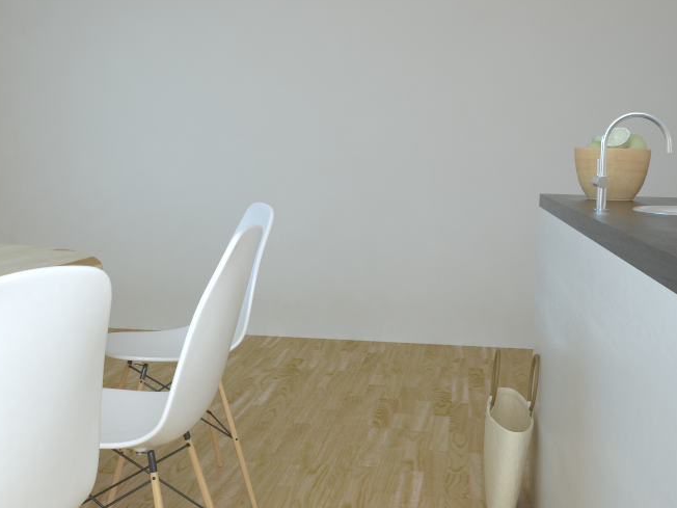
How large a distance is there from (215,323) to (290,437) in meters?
1.67

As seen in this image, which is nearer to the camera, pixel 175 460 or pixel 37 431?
pixel 37 431

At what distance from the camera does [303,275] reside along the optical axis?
5.30 meters

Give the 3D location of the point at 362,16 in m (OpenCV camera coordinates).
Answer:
(0.14, -1.33, 5.10)

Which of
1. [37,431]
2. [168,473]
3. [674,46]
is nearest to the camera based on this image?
[37,431]

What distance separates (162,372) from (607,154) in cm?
266

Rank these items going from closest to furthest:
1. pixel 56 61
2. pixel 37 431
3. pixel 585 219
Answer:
pixel 37 431 < pixel 585 219 < pixel 56 61

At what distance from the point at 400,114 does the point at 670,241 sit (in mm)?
3996

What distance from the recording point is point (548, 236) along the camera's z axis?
99.6 inches

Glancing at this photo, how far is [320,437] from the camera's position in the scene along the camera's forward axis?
3.45 meters

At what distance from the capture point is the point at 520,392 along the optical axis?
4.20 metres

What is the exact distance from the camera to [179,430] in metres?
1.90

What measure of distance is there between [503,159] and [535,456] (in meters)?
2.63

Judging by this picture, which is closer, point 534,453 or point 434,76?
point 534,453

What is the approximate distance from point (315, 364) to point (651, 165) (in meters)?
2.12

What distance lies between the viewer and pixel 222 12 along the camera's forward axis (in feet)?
17.1

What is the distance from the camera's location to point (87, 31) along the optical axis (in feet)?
17.5

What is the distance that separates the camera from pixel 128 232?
5.42 m

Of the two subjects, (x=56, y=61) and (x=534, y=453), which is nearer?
(x=534, y=453)

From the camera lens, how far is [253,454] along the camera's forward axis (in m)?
3.25

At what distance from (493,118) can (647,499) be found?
4.11 m

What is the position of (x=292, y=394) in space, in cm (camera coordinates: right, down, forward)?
(-20, 62, 407)

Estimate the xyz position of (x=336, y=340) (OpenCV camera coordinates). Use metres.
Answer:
(-0.01, 0.49, 5.29)
